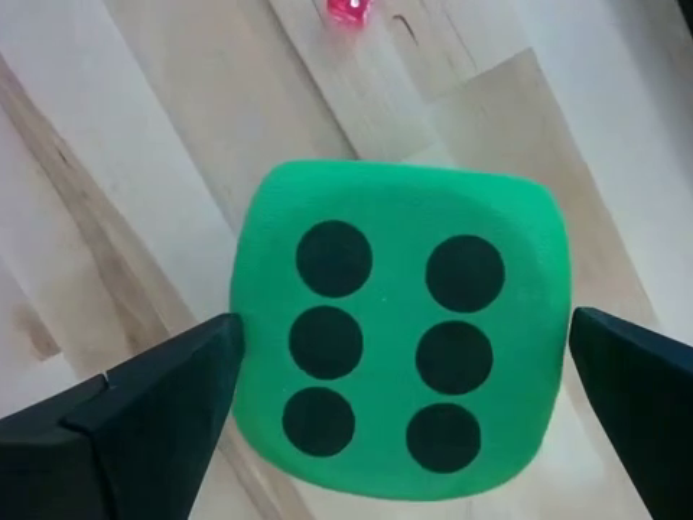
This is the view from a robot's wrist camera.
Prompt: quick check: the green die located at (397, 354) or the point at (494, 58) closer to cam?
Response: The green die located at (397, 354)

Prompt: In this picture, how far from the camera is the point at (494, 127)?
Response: 17.3cm

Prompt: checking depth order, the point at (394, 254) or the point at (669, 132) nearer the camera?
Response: The point at (394, 254)

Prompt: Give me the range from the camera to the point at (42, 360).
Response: 20.0cm

